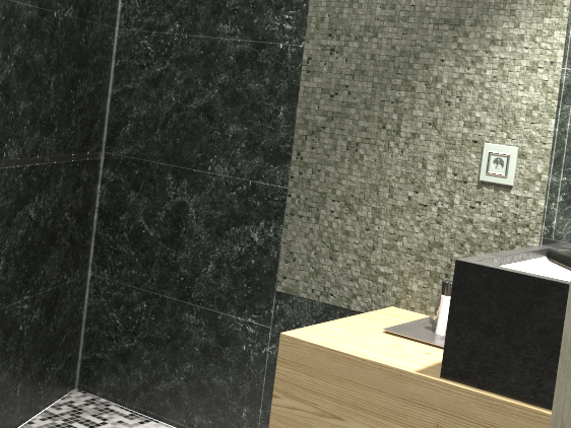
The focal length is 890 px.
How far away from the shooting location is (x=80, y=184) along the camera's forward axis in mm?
3910

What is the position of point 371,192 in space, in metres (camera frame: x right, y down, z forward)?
(0.31, -0.08, 3.22)

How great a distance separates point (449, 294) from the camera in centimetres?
280

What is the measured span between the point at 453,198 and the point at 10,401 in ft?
6.16

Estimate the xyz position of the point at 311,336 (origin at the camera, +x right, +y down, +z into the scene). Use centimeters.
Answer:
(8, 36, 267)

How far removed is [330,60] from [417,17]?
0.39 m

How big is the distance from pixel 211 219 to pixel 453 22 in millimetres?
1313

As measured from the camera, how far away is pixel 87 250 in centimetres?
410

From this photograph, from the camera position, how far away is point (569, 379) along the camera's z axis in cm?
145

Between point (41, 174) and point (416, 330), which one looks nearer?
point (416, 330)

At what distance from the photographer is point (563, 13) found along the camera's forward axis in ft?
9.00

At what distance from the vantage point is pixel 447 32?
9.85ft

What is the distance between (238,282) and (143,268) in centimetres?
53

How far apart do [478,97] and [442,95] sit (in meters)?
0.14

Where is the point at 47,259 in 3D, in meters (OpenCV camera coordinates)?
(-0.93, 0.17, 3.71)

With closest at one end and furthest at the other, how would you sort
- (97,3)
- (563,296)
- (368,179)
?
1. (563,296)
2. (368,179)
3. (97,3)

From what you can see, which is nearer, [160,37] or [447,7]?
[447,7]

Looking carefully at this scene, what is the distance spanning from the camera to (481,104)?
2937mm

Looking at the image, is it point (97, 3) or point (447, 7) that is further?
point (97, 3)

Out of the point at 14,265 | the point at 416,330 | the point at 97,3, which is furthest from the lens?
the point at 97,3

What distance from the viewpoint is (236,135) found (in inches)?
142

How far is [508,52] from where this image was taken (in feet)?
9.39

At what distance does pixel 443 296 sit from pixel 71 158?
1.75 metres
